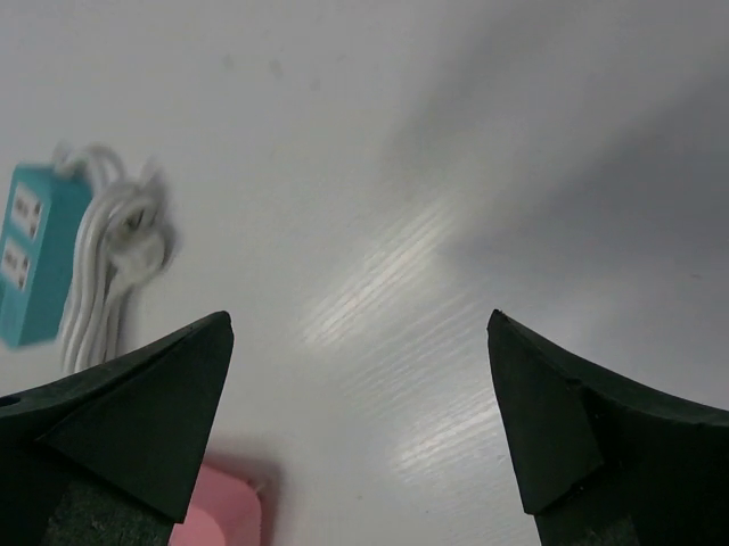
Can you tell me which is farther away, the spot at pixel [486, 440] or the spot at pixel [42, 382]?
the spot at pixel [42, 382]

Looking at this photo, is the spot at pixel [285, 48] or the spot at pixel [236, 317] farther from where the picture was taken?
the spot at pixel [236, 317]

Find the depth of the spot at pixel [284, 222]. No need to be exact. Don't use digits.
twenty-seven centimetres

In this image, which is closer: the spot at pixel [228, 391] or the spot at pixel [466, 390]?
the spot at pixel [466, 390]

